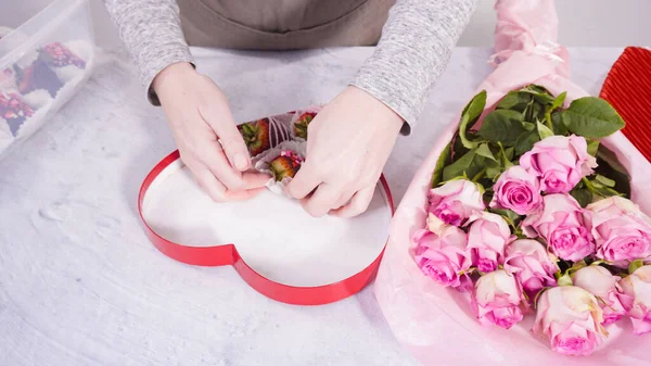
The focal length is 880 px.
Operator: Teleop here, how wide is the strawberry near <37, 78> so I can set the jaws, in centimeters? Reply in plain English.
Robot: For the strawberry near <37, 78>, the width is 3.3 cm.
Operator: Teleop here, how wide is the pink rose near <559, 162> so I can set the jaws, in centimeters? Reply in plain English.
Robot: For the pink rose near <559, 162>, the width is 6.3 cm.
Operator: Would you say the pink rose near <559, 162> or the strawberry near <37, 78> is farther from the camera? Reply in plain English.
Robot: Comparing how far the pink rose near <559, 162> and the strawberry near <37, 78> are from the camera, the farther is the strawberry.
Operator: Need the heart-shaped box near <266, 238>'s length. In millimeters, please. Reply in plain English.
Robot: At its longest, the heart-shaped box near <266, 238> measures roughly 240 mm.
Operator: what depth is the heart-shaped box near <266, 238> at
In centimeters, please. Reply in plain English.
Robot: Relative to the camera, the heart-shaped box near <266, 238> sits at a depth of 85.4 cm.
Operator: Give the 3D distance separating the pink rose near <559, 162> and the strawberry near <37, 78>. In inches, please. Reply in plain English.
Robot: A straight line from the pink rose near <559, 162> to the strawberry near <37, 78> would be 22.3 in long.
